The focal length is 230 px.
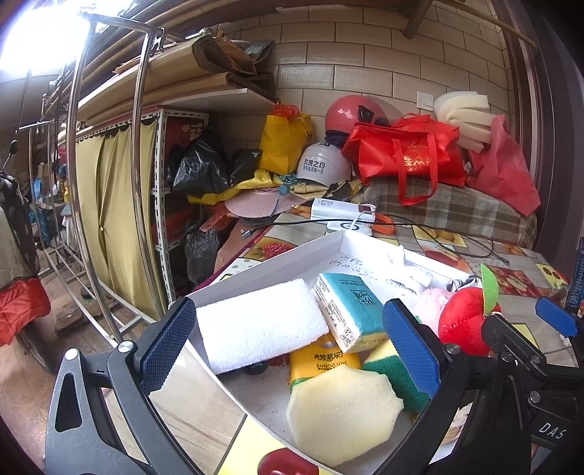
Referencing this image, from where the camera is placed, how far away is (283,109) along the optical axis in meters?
0.704

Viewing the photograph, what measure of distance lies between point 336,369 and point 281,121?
0.765 meters

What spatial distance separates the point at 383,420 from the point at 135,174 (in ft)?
2.457

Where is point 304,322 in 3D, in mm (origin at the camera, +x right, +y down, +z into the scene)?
(11, 58, 150)

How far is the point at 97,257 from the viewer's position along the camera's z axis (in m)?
1.009

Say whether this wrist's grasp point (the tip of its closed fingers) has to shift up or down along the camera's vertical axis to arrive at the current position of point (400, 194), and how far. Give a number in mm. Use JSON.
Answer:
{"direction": "up", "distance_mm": 171}

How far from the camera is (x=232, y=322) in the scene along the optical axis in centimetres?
14.5

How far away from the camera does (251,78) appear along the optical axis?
707 millimetres

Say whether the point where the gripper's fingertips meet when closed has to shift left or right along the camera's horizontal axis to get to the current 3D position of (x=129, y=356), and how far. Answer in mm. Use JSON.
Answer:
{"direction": "left", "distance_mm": 57}

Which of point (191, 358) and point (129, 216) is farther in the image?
point (129, 216)

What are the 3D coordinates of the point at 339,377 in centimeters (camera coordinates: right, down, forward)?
(2.9, 7.9, 10.9)

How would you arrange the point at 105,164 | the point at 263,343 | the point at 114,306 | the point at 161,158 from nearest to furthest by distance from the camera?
the point at 263,343 → the point at 161,158 → the point at 105,164 → the point at 114,306

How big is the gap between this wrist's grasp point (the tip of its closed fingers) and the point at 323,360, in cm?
6.1

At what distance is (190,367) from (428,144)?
0.741 meters

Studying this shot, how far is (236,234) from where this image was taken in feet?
2.786

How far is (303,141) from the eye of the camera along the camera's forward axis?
78.6 cm

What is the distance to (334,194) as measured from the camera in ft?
2.418

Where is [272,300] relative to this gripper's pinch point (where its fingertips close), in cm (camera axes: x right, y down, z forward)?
(-1.2, 1.0, 2.9)

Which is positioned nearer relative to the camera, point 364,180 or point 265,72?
point 364,180

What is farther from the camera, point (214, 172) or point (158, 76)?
point (214, 172)

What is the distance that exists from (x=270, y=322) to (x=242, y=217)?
0.659 m

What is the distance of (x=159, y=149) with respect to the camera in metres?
0.701

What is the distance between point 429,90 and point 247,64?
0.811 m

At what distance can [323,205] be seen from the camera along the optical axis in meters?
0.503

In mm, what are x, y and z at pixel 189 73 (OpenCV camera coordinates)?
(-291, -483, 475)

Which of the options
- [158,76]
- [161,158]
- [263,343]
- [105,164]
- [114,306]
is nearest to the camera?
[263,343]

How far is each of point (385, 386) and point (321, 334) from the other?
59mm
